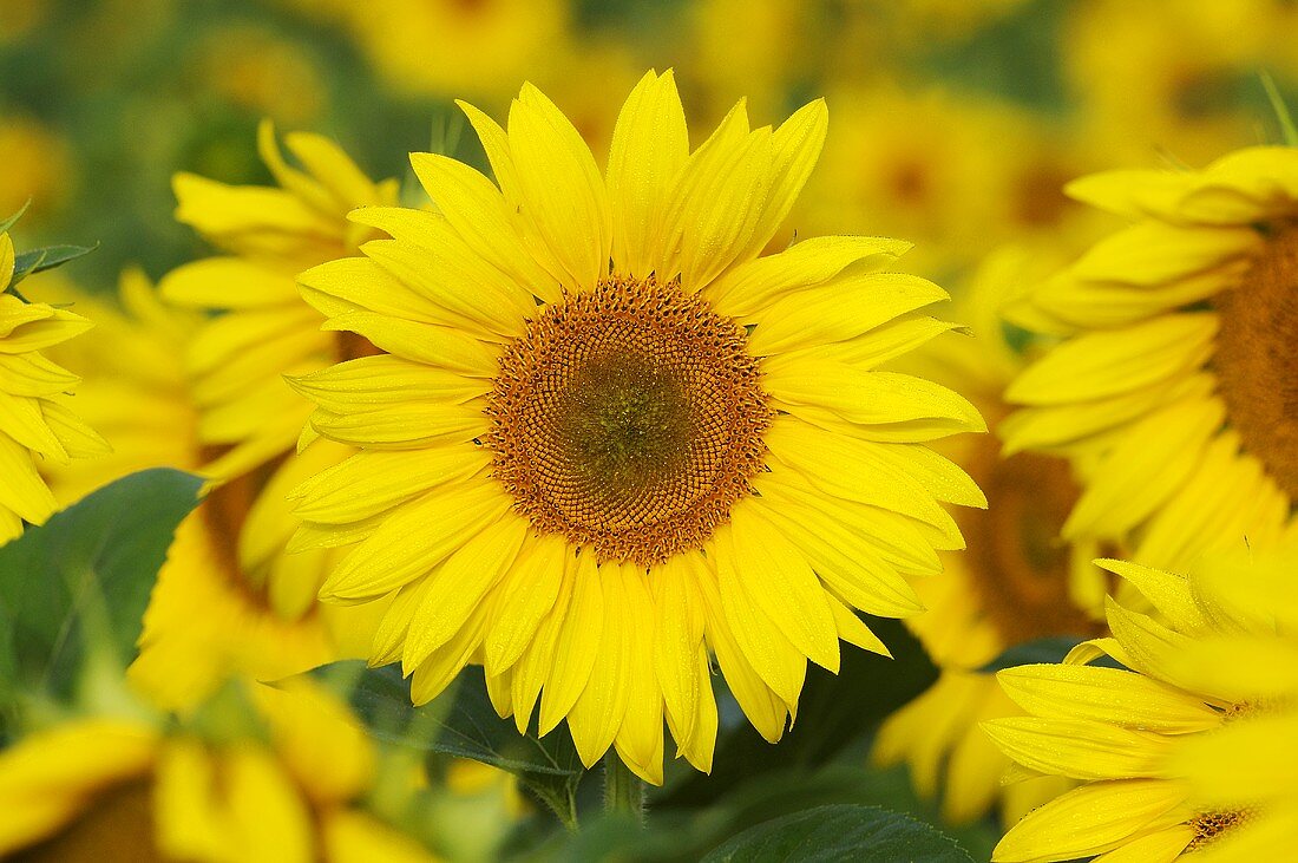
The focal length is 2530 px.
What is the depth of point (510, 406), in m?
0.659
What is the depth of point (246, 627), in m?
0.792
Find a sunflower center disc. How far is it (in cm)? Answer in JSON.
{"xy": [628, 419], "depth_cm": 67.2}
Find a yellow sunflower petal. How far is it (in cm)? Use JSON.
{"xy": [1106, 698], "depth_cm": 59.4}
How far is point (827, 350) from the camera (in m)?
0.642
